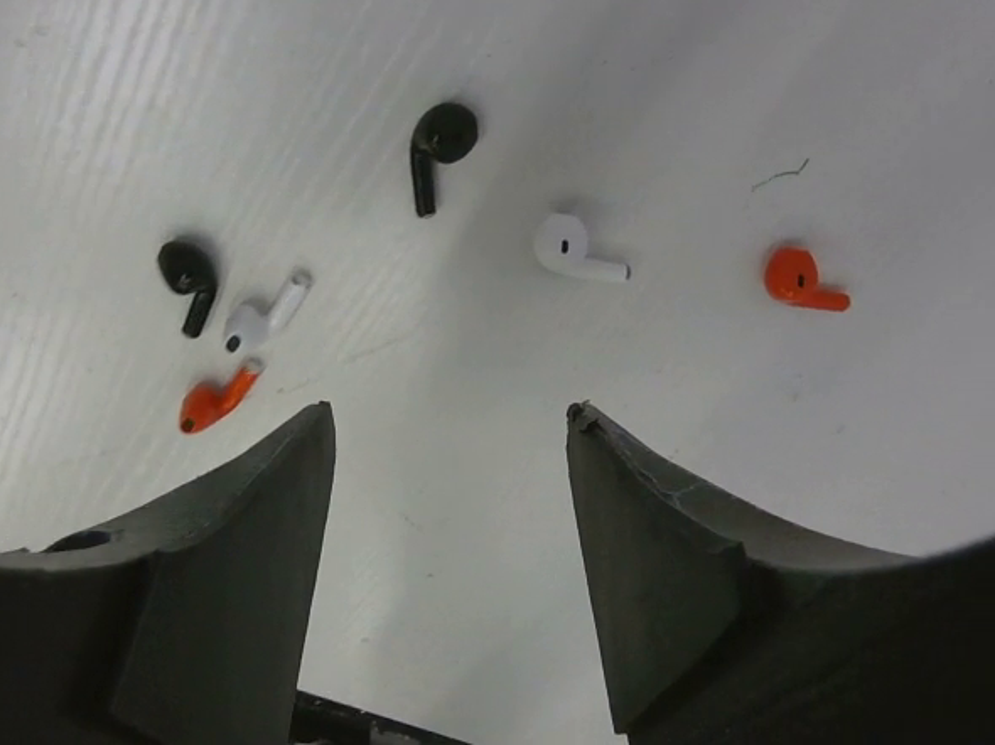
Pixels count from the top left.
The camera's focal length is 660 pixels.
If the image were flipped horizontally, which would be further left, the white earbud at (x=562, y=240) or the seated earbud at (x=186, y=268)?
The white earbud.

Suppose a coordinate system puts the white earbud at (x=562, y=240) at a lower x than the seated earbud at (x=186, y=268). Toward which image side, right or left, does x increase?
Left.

